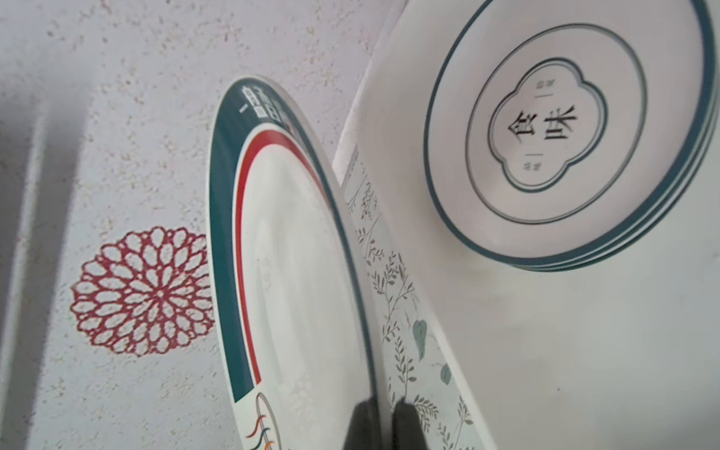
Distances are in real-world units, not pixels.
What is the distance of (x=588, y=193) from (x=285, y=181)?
171 mm

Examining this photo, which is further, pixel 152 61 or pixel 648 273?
pixel 152 61

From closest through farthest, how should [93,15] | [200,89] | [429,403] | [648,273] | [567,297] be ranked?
[648,273], [567,297], [429,403], [93,15], [200,89]

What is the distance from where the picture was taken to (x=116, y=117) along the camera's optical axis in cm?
39.3

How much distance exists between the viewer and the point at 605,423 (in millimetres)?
210

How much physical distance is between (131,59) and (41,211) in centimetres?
16.5

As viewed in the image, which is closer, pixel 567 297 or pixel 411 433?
pixel 411 433

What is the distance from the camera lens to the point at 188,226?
0.473 metres

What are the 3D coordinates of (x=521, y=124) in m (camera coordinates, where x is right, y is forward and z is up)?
(0.111, 0.256, 0.064)

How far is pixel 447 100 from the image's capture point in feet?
1.013

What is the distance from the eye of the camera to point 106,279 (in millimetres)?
456

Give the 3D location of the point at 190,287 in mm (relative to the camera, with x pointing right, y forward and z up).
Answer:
(-212, 507, -72)

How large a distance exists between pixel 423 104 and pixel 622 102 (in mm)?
175

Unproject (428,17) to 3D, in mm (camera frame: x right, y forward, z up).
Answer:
(56, 303, 156)

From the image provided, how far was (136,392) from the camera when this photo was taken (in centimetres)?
53.4

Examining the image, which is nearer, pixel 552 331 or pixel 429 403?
pixel 552 331

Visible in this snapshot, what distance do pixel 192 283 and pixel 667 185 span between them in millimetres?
495

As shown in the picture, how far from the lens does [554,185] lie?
0.232 meters

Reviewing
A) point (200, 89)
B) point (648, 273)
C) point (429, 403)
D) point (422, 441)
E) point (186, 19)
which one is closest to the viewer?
point (422, 441)

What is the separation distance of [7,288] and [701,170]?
1.907 ft

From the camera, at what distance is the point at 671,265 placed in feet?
0.637

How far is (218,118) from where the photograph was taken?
191 millimetres

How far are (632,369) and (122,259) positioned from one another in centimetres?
48.5
